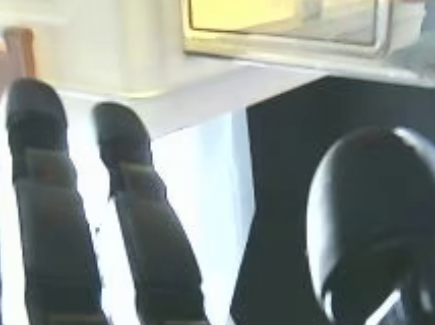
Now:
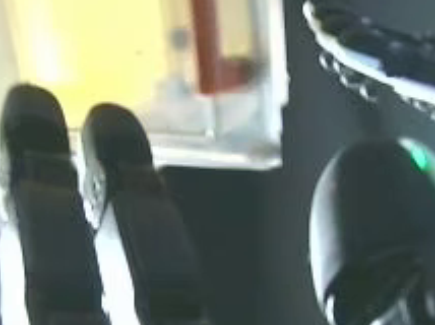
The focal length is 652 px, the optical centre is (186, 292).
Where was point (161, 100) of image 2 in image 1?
[332, 5]
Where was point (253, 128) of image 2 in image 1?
[429, 44]
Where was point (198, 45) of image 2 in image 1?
out of view
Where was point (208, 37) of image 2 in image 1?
out of view
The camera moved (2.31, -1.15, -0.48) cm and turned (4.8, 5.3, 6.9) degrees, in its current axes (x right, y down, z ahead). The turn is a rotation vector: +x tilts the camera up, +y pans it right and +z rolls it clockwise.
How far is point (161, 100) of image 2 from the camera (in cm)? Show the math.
Match in image 1: (332, 5)
Lens distortion: small
With the camera's turn undone = (332, 5) rotated by (-4.8, -5.3, -6.9) degrees = (236, 60)
Disparity in x = 236 − 161 = 75 px
Pixels from centre = 236 − 186 = 50 px
Depth = (focal length × move right − pixels from centre × move ahead) / disparity = (652 × 2.31 − 50 × (-0.48)) / 75 = (1506.12 − (-24)) / 75 = 1530.12 / 75 = 20.4 cm
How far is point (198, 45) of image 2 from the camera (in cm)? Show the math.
Match in image 1: out of view, so can't triangulate
Depth ≈ 17.9 cm
